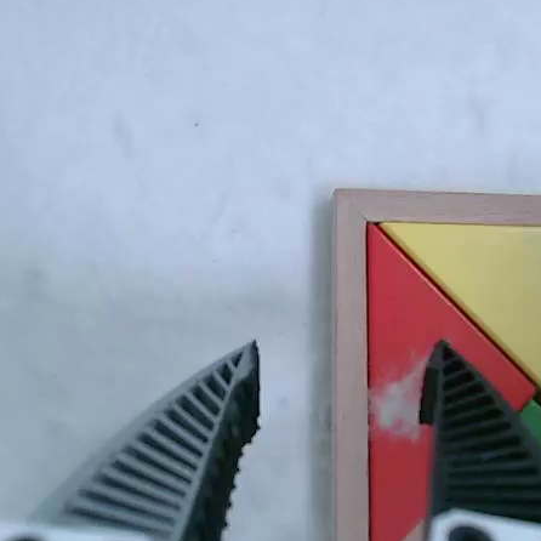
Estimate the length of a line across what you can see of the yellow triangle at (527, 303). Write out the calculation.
Physical size ≈ 4.3 cm
Edges: (525, 372), (530, 226)
Size in the image = √((530 − 525)² + (372 − 226)²) = 146 px
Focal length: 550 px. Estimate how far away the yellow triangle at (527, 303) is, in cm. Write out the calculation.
Distance from the camera = focal length × physical size / size in the image = 550 × 4.3 / 146 = 16.2 cm
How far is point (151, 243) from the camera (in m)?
0.166
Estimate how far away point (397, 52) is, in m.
0.182
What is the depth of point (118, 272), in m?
0.164
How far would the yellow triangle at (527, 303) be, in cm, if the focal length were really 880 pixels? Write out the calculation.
Distance from the camera = focal length × physical size / size in the image = 880 × 4.3 / 146 = 25.9 cm
